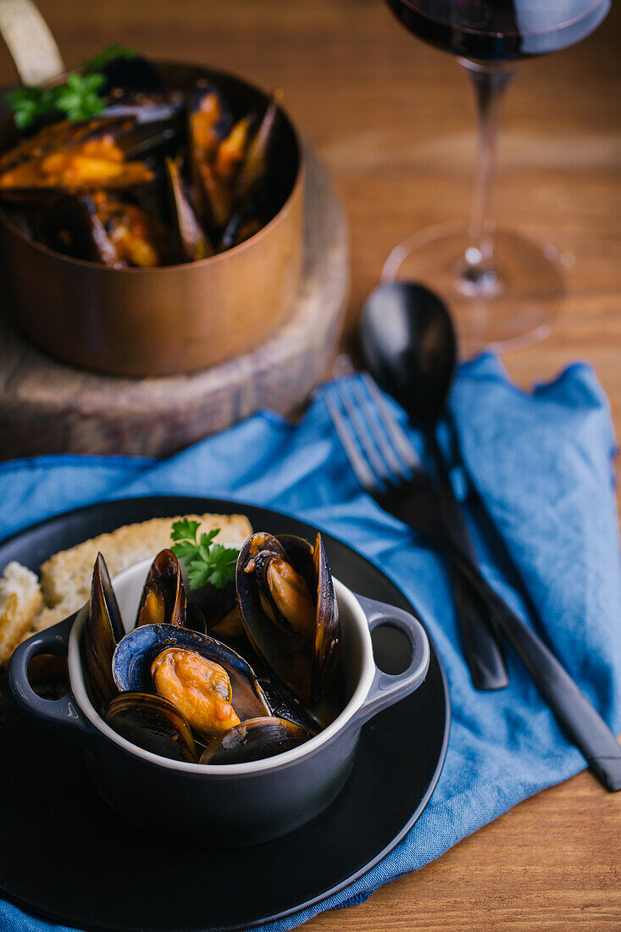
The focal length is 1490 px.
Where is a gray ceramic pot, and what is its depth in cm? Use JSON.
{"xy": [224, 786], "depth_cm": 49.4}
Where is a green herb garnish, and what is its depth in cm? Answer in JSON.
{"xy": [66, 93], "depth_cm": 66.8}
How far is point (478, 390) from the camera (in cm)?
70.8
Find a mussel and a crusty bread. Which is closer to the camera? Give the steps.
Mussel: at (291, 612), depth ≈ 53.0 cm
Crusty bread: at (119, 556), depth ≈ 59.9 cm
Compare the depths: 53.0 < 59.9
Answer: mussel
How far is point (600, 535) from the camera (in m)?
0.65
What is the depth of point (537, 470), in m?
0.67
